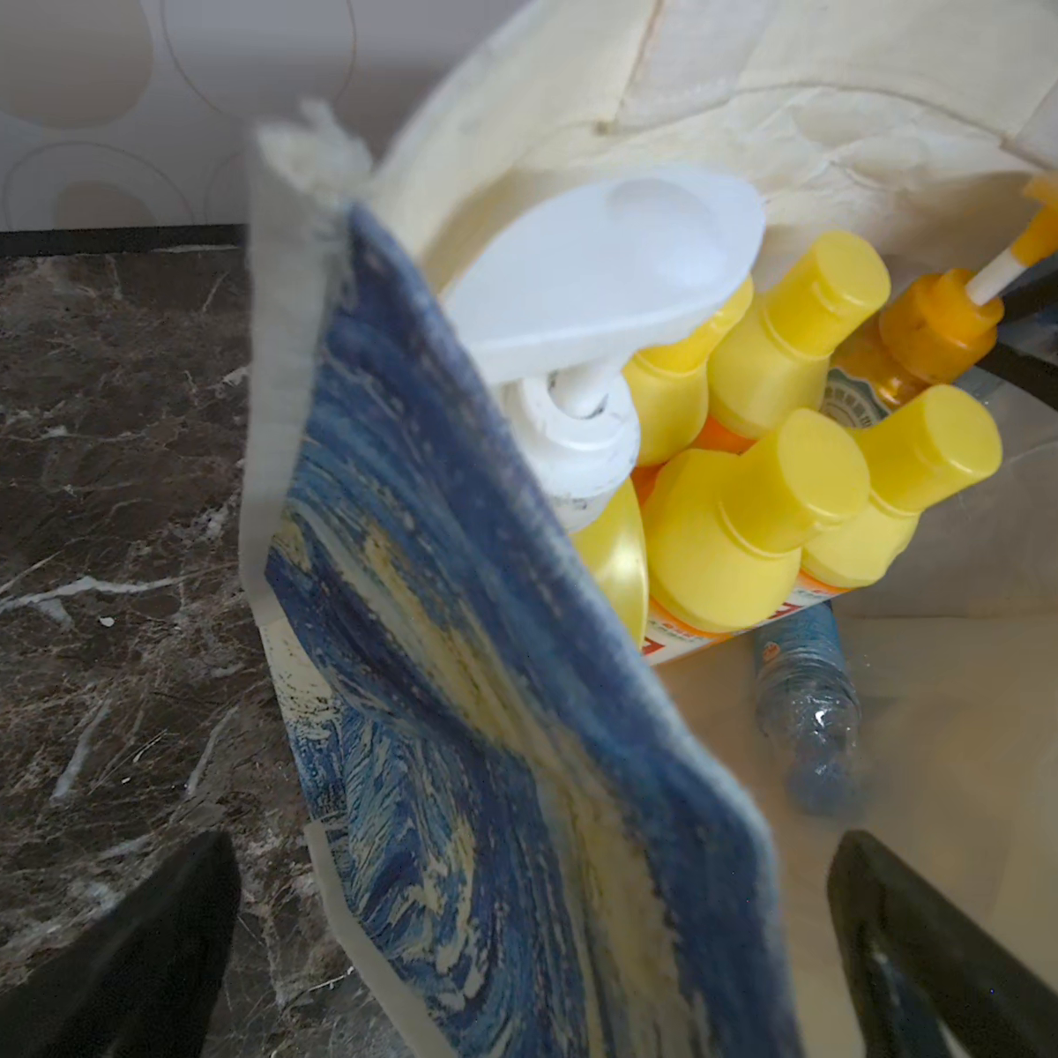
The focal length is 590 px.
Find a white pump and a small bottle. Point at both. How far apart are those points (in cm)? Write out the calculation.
White pump: pixel (625, 258), depth ≈ 7.8 cm
Small bottle: pixel (808, 699), depth ≈ 31.0 cm
Offset in the image plane ≈ 17.6 cm
Depth offset = 31.0 - 7.8 = 23.2 cm
Distance = √(offset in the image plane² + depth offset²) = √(17.6² + 23.2²) = 29.1 cm
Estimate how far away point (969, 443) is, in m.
0.162
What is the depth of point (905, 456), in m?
0.165
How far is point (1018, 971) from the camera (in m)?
0.066
